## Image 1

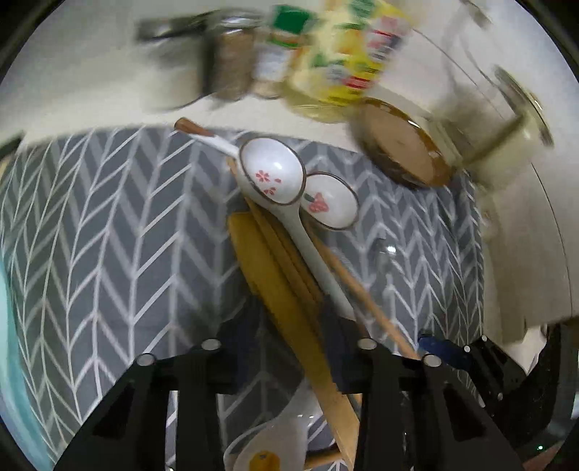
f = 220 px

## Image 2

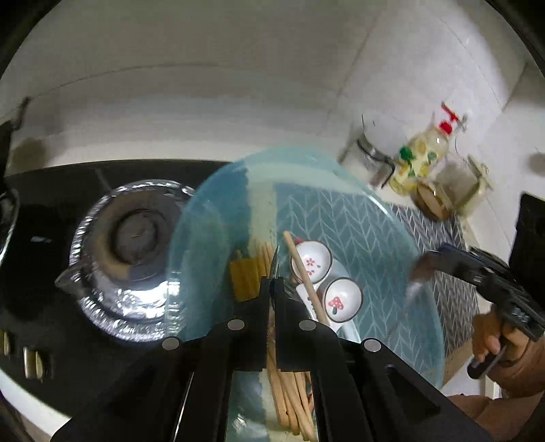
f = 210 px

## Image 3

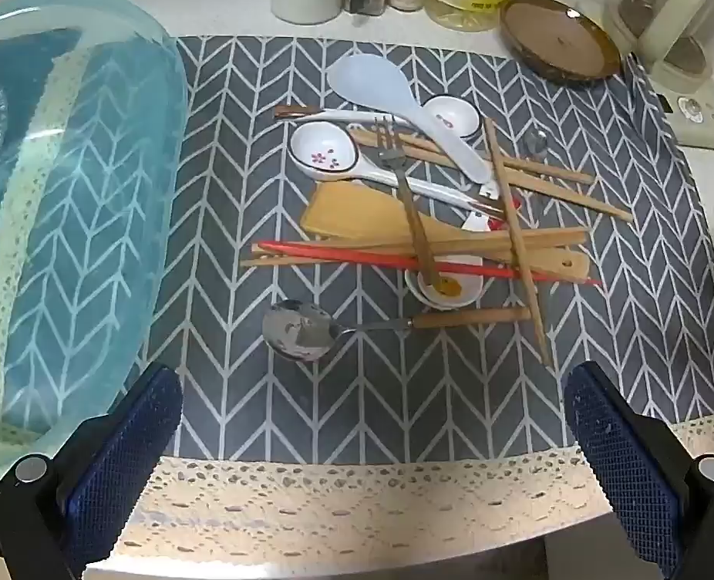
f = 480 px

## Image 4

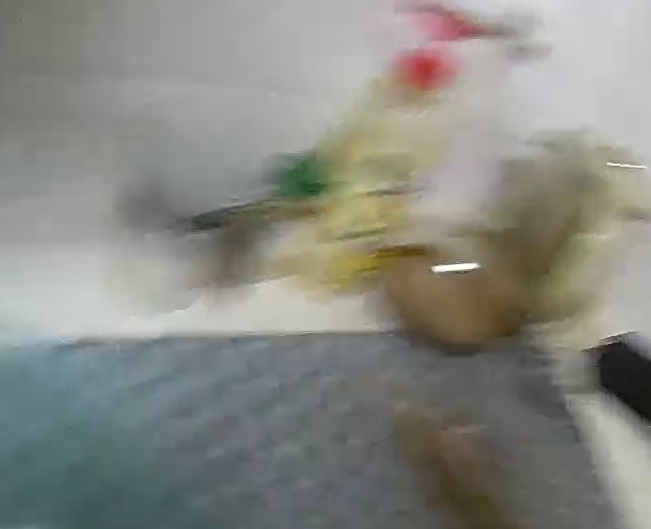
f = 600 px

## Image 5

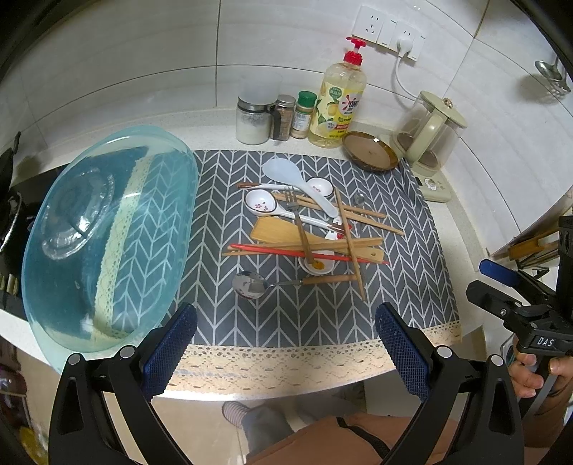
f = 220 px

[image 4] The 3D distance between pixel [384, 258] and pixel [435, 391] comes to 13 cm.
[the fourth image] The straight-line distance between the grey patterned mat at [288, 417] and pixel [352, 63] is 30 cm.
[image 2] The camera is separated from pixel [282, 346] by 7 cm.
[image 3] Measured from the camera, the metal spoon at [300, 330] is 29 cm away.
